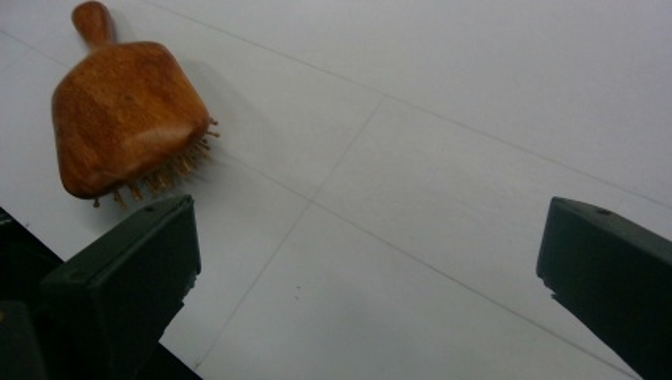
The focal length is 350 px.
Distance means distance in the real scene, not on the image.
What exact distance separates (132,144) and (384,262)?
0.146 metres

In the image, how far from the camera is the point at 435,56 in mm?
249

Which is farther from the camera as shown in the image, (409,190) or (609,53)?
(609,53)

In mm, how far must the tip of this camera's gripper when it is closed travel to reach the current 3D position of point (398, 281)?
86

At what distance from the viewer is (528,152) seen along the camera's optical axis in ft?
0.682

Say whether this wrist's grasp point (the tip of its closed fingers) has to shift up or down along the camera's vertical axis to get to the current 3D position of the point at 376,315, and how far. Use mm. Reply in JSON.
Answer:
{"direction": "down", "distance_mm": 57}

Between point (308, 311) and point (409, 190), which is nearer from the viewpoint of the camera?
point (308, 311)

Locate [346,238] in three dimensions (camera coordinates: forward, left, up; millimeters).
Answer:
(197, -7, -27)

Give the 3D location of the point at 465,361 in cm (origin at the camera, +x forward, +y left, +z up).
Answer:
(16.4, -6.3, -8.2)

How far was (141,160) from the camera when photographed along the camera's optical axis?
0.175 metres

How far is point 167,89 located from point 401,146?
14.4cm

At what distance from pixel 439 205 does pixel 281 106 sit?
0.420 feet

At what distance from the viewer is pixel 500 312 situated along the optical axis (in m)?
0.172

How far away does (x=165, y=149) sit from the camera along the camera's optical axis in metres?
0.177

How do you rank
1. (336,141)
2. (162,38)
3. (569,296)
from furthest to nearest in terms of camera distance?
(162,38)
(336,141)
(569,296)

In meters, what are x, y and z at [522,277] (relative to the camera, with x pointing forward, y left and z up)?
(0.178, -0.098, -0.045)

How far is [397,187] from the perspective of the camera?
0.208m

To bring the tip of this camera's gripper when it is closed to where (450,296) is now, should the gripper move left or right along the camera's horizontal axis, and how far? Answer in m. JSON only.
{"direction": "right", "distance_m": 0.051}

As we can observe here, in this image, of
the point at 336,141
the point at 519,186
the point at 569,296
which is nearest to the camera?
the point at 569,296

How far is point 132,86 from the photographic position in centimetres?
20.1

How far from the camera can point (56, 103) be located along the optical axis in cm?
21.4

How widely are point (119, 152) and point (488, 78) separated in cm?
23.2

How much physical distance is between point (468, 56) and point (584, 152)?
10.0cm

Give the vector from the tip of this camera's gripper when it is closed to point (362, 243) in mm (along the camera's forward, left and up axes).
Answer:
(83, -7, -21)

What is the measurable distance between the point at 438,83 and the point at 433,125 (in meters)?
0.037

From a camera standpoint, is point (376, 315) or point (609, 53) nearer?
point (376, 315)

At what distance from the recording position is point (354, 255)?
19.3cm
